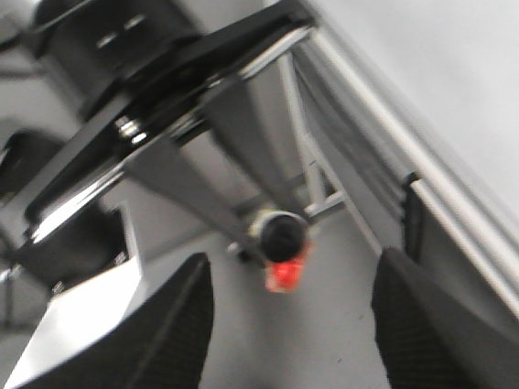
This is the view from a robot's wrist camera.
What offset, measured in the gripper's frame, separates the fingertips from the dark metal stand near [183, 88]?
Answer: Left 4.7 cm / up 3.4 cm / forward 8.8 cm
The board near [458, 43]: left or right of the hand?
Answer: Right
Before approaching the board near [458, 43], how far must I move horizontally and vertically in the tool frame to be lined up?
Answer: Right 11.6 cm / up 3.7 cm
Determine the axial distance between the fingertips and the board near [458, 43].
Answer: 22.6 cm
